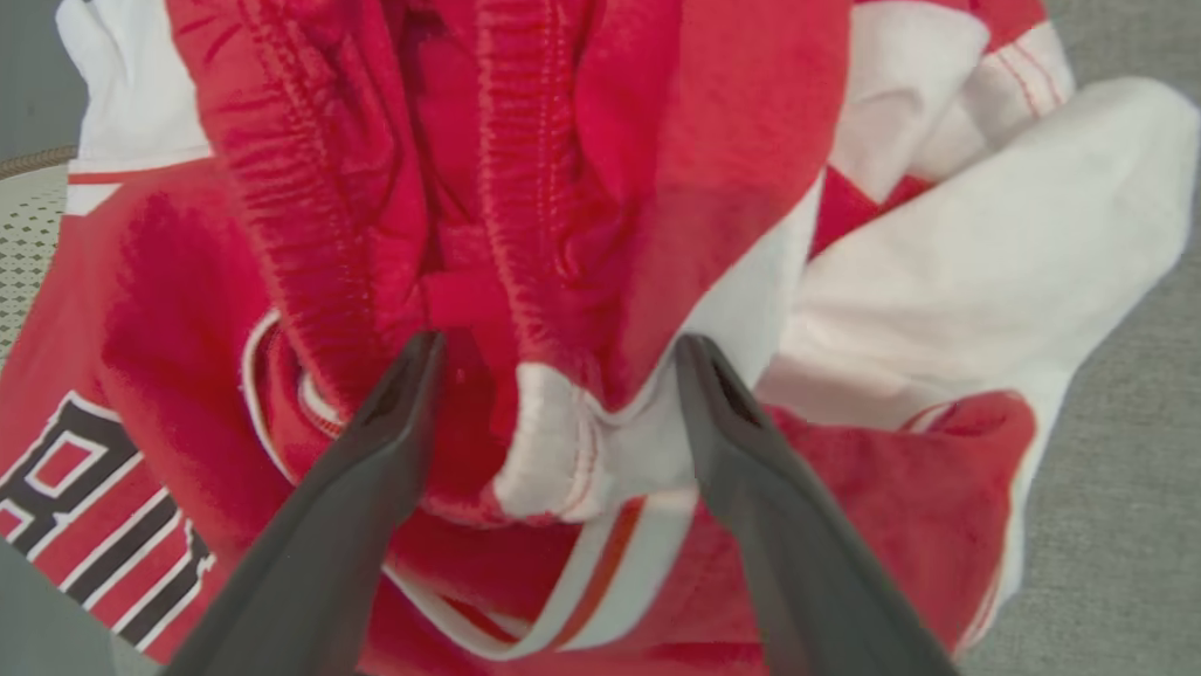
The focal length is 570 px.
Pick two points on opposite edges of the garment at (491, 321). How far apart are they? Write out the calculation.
Real span ≈ 25.9 cm
Endpoints: (26, 321), (1118, 321)
Apparent span = 1118 - 26 = 1092 px
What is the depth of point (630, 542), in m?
0.092
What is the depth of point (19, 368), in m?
0.151
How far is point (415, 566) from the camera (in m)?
0.101
